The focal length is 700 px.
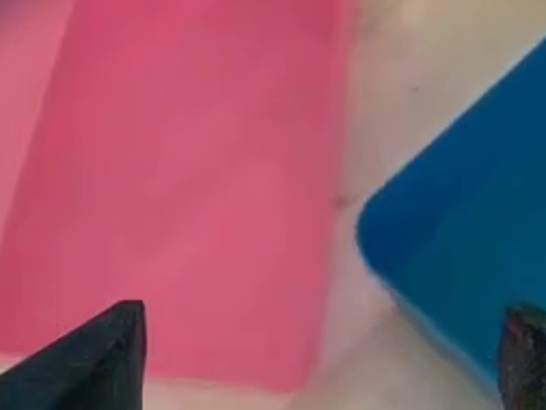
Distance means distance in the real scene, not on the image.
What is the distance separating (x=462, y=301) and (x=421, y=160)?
0.236 ft

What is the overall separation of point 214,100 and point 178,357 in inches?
5.16

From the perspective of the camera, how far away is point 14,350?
323mm

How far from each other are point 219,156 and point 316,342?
104mm

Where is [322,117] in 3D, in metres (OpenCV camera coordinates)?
(0.024, -0.042, 0.338)

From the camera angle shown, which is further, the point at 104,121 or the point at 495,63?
the point at 104,121

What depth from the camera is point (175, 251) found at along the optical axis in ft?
1.072

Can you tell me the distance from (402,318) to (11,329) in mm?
182

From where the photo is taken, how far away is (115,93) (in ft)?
1.223

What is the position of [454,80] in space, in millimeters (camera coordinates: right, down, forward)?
(85, -59, 333)

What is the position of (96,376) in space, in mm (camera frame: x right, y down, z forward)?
(-21, 20, 81)

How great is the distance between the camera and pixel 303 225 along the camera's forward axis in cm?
31.8

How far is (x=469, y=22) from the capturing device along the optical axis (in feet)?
1.131

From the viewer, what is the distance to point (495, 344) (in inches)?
10.98

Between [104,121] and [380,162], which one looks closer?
[380,162]

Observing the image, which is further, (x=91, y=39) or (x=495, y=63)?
(x=91, y=39)

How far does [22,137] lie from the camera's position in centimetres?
36.7

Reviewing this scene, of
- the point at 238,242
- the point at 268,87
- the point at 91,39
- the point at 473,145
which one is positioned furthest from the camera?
the point at 91,39

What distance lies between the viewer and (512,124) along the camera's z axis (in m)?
0.284

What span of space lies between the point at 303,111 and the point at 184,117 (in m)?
0.062

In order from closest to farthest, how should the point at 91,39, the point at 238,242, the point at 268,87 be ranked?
the point at 238,242 < the point at 268,87 < the point at 91,39

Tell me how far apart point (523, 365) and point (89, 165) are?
0.294m

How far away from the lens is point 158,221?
1.100 feet
